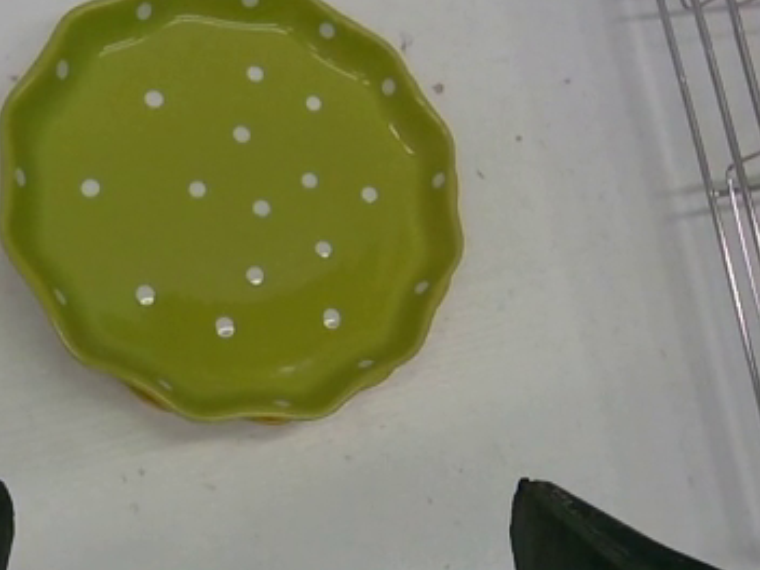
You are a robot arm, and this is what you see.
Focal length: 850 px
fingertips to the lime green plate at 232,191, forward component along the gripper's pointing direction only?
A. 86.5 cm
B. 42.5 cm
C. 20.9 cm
C. 20.9 cm
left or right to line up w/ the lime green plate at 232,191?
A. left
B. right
A. left
